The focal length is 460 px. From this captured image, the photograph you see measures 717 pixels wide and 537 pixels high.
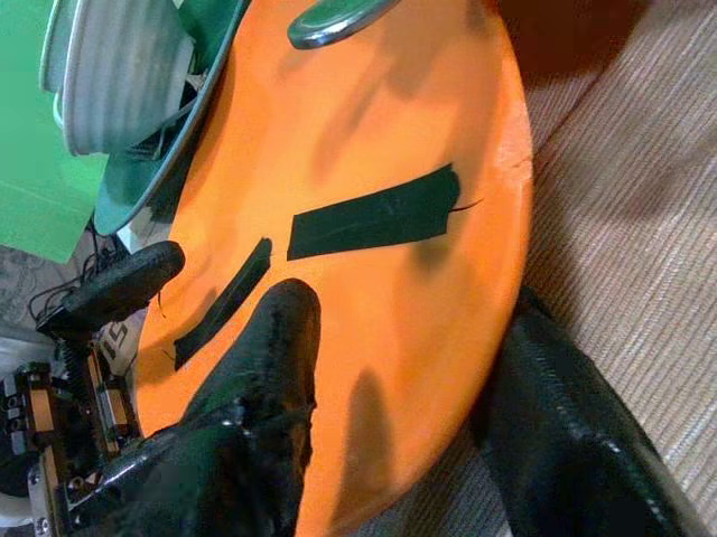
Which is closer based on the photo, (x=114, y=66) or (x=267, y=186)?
(x=267, y=186)

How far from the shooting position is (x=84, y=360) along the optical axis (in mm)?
214

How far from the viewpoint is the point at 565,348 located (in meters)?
0.075

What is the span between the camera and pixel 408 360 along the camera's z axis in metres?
0.105

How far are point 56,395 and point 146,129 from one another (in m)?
0.194

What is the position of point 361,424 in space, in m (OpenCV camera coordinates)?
(0.001, 0.040, 0.113)

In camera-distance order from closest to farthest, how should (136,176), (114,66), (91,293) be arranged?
(91,293)
(114,66)
(136,176)

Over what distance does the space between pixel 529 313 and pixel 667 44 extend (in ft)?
0.244

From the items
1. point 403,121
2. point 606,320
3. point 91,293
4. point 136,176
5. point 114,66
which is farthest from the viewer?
point 136,176

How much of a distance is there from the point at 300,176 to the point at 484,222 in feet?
0.356

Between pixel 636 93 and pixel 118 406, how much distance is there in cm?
23.1

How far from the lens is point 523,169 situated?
3.60 inches

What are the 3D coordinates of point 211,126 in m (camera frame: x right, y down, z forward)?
(-0.082, -0.075, 0.250)

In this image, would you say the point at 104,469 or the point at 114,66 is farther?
the point at 114,66

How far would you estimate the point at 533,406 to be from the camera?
7.0 centimetres

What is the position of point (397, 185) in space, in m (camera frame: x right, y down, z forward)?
(0.011, -0.023, 0.135)

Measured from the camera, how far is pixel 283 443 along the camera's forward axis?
64 millimetres

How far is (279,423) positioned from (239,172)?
7.48 inches

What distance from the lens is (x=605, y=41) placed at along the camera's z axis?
112mm

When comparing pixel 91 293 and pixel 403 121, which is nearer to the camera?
pixel 403 121

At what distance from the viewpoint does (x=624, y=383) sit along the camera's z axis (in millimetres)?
88

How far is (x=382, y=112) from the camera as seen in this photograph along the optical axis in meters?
0.151

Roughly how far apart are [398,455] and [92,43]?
288 mm
